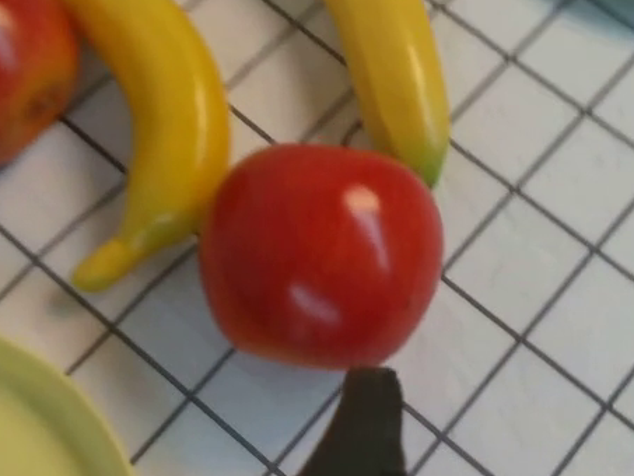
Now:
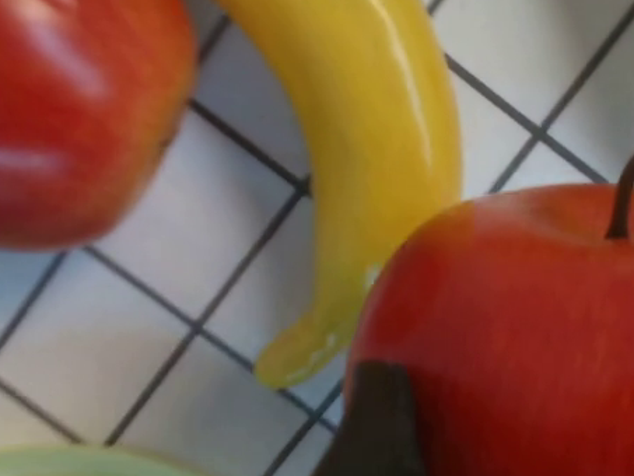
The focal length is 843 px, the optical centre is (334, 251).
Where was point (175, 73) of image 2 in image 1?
[49, 54]
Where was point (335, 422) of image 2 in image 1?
[126, 333]
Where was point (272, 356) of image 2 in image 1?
[85, 265]
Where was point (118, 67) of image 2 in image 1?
[15, 34]
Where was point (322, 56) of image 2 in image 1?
[140, 67]
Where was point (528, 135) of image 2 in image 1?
hidden
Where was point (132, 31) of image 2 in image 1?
[27, 21]
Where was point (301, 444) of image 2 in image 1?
[98, 349]
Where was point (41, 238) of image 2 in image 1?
out of view
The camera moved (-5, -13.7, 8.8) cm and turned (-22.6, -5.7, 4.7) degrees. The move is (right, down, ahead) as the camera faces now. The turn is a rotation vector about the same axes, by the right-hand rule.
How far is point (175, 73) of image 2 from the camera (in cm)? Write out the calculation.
Match in image 1: (49, 54)
Lens distortion: small
Corrected for the turn = (49, 54) rotated by (22.6, 5.7, -4.7) degrees = (64, -314)
Parallax in y = -314 - 73 = -387 px
Pixels from centre = -314 - 251 = -565 px
Depth = (focal length × move down - pixels from centre × move ahead) / parallax = (843 × (-13.7) - (-565) × 8.8) / (-387) = (-11549.1 - (-4972)) / (-387) = -6577.1 / (-387) = 17.0 cm
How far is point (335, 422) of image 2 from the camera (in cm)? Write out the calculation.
Match in image 1: (126, 333)
Lens distortion: small
Corrected for the turn = (126, 333) rotated by (22.6, 5.7, -4.7) degrees = (202, 8)
Parallax in y = 8 - 422 = -414 px
Pixels from centre = 8 - 251 = -243 px
Depth = (focal length × move down - pixels from centre × move ahead) / parallax = (843 × (-13.7) - (-243) × 8.8) / (-414) = (-11549.1 - (-2138.4)) / (-414) = -9410.7 / (-414) = 22.7 cm
